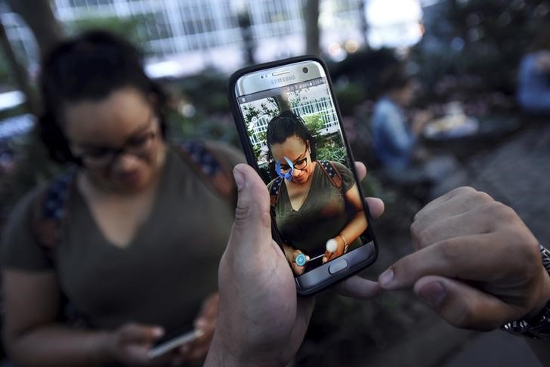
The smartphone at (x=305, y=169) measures 5.9 centimeters across.
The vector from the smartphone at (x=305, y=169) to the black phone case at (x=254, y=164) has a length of 3.3 centimeters.
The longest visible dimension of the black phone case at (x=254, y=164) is 14.6 centimeters.
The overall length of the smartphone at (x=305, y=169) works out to 14.7 centimeters.
